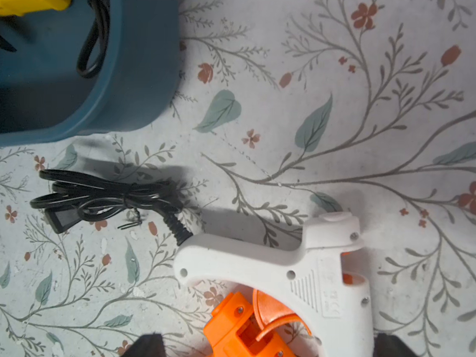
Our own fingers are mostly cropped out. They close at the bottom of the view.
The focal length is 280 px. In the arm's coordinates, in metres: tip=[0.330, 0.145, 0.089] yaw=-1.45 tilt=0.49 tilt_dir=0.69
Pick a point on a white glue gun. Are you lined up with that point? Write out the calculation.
White glue gun: at (303, 277)
Spot straight below the gripper: (299, 288)
Gap right in the picture ~ 0.002 m
Gap up in the picture ~ 0.006 m
Picture right, in the arm's axes = (cos(yaw), sin(yaw)) = (cos(-1.45), sin(-1.45)) = (0.121, -0.993)
Picture up, in the arm's axes = (-sin(yaw), cos(yaw)) = (0.993, 0.121)
Move = gap right * picture right + gap up * picture up = 0.002 * (0.121, -0.993) + 0.006 * (0.993, 0.121) = (0.006, -0.001) m
New position = tip + move = (0.330, 0.145) + (0.006, -0.001) = (0.336, 0.144) m
Length of the move = sqrt(0.006**2 + (-0.001)**2) = 0.006 m
Lined up (within 0.02 m)? 0.006 < 0.02, so yes
